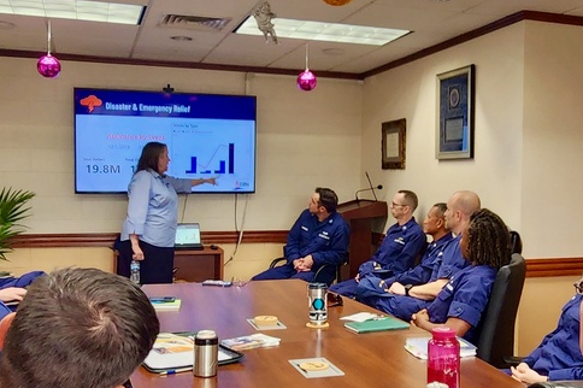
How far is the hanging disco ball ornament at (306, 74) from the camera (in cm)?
521.1
